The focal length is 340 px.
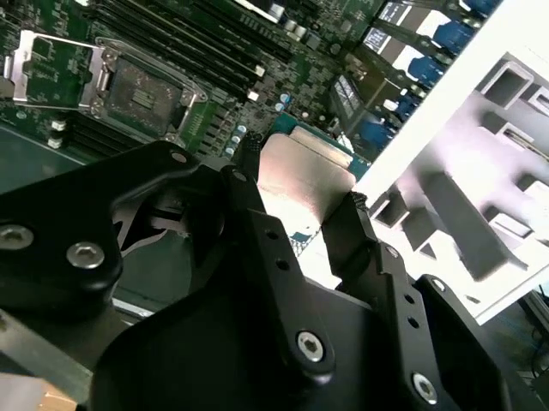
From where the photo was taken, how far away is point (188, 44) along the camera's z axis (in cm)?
28.4

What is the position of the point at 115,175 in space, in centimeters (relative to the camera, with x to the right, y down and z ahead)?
(-4.0, -0.7, 8.5)

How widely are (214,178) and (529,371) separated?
8.424ft

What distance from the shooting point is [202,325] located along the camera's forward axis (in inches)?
2.52

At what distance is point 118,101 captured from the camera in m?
0.311

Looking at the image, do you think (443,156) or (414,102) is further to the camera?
(443,156)

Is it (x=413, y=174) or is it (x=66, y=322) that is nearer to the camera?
(x=66, y=322)

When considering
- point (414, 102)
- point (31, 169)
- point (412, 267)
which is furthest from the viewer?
point (412, 267)

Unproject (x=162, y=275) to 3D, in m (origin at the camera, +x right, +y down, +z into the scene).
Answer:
(-0.093, 0.060, 0.287)

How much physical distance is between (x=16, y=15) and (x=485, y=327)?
2126mm

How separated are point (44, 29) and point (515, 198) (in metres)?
0.491

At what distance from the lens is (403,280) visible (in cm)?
10.4

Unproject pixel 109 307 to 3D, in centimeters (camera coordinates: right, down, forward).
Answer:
(-3.2, 2.0, 6.6)

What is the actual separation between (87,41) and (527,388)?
352 millimetres

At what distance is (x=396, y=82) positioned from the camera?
0.193 meters

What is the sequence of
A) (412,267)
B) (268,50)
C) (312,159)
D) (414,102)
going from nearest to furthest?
(312,159), (414,102), (268,50), (412,267)

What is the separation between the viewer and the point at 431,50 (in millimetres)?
179

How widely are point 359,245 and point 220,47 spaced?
0.230 meters

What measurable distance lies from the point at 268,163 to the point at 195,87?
0.197m

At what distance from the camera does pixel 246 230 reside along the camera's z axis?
8.4cm

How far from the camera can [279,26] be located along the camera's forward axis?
0.221 m

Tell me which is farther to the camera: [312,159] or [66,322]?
[312,159]

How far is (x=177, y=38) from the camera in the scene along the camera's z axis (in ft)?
0.925
